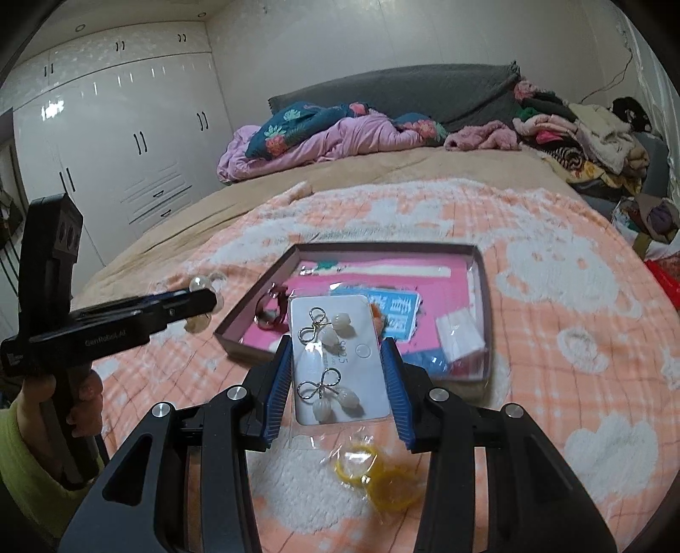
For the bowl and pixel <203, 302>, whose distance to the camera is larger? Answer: no bowl in this image
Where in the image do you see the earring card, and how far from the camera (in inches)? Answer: <340, 362>, 4 inches
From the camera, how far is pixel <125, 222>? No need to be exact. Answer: 65 inches
